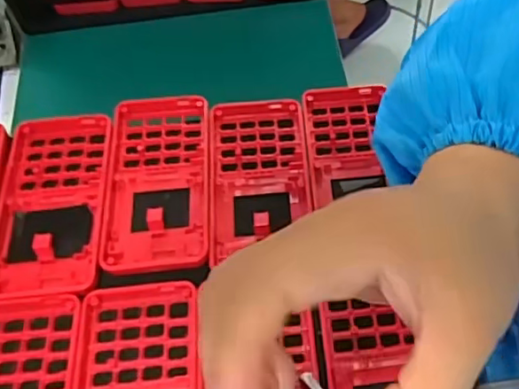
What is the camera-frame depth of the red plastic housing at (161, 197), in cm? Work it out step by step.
Edges: (155, 99), (154, 272)
Physical size across the view ≈ 11.0 cm
Size in pixels = √((155 - 154)² + (272 - 99)²) = 173 px
Focal length ≈ 580 px
Depth = focal length · physical size / size in pixels = 580 · 11.0 / 173 = 36.9 cm
